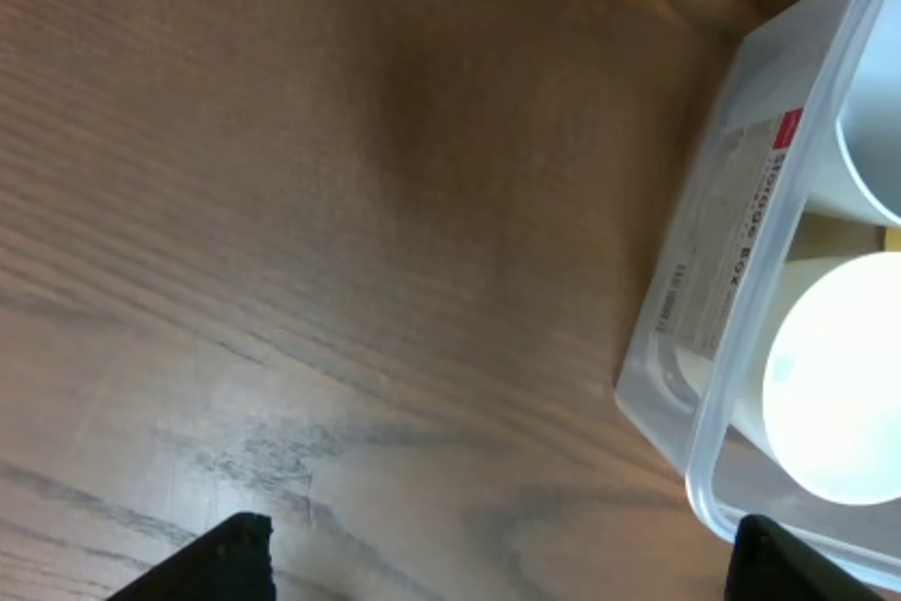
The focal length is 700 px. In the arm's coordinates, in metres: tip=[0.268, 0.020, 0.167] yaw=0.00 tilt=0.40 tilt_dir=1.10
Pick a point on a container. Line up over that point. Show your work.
Container: pixel (723, 240)
Going straight down, the gripper lands at: (396, 349)
Offset right in the picture ≈ 0.104 m
Offset up in the picture ≈ 0.043 m
Picture right, in the arm's axes = (cos(yaw), sin(yaw)) = (cos(0.00), sin(0.00)) = (1.000, 0.000)
Picture up, in the arm's axes = (-sin(yaw), cos(yaw)) = (0.000, 1.000)
Move = offset right × picture right + offset up × picture up = 0.104 × (1.000, 0.000) + 0.043 × (0.000, 1.000) = (0.104, 0.043) m
Target = tip + move = (0.268, 0.020) + (0.104, 0.043) = (0.372, 0.063) m
Distance to move = √(0.104² + 0.043²) = 0.113 m
Lined up already (within 0.02 m)? 0.113 ≥ 0.02, so no
